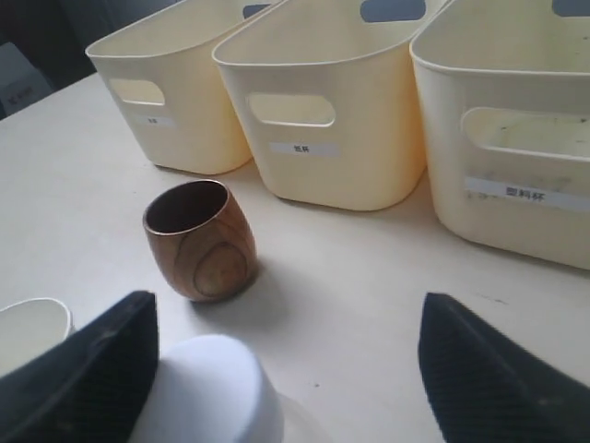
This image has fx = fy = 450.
<question>Check this for me: is the wooden cup at pixel column 197, row 228 narrower than 3.7 centimetres? Yes or no?</question>
<answer>no</answer>
<question>Which horizontal direction in the frame leads the white paper cup at pixel column 35, row 325 to the wooden cup at pixel column 197, row 228?</question>
<answer>right</answer>
<question>Relative to the photo, should the wooden cup at pixel column 197, row 228 be pushed down or up so it arrives at the white paper cup at pixel column 35, row 325?</question>
<answer>down</answer>
